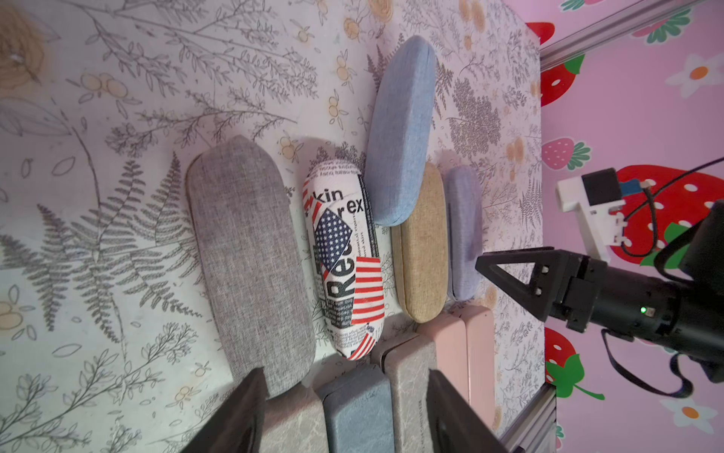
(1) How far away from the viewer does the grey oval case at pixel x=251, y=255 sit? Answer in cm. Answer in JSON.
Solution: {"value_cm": 16}
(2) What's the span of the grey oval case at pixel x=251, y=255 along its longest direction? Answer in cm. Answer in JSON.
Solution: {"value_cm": 16}
